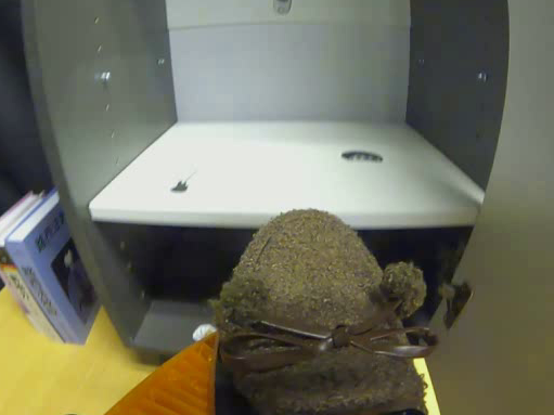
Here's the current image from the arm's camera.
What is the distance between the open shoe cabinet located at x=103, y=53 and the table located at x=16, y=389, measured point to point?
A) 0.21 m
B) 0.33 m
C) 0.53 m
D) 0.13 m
C
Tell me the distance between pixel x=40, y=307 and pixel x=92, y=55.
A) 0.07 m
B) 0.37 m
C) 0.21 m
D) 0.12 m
B
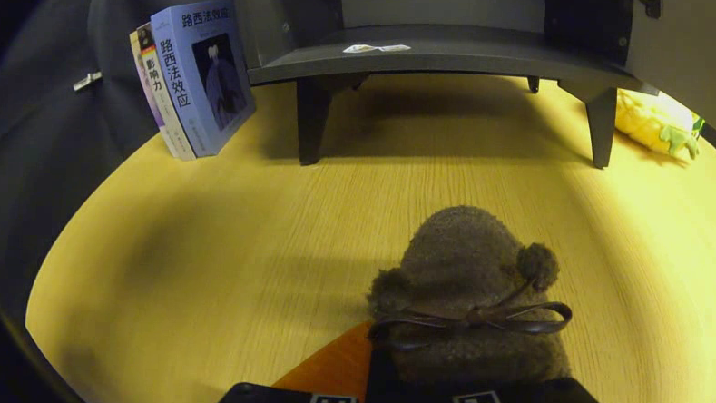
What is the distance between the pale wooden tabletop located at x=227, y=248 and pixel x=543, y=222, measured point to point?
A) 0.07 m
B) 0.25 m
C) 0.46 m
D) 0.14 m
B
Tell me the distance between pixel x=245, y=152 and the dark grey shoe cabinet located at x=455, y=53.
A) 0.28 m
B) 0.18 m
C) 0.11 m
A
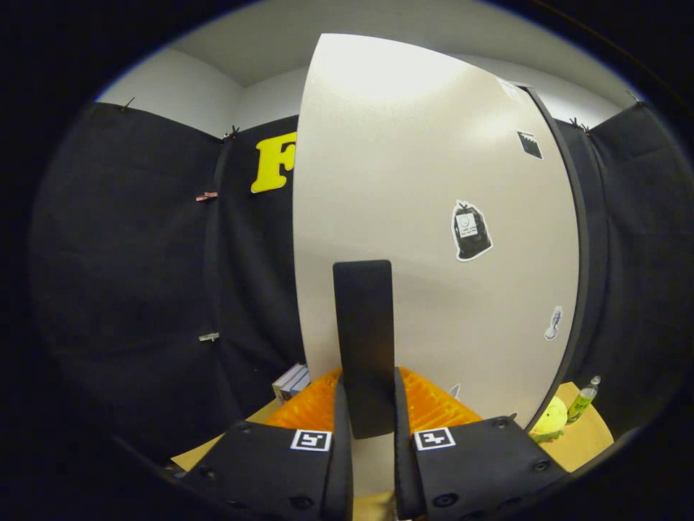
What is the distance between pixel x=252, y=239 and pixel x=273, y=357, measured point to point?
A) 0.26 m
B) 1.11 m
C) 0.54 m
C
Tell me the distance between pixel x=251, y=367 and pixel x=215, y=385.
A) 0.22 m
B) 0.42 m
A
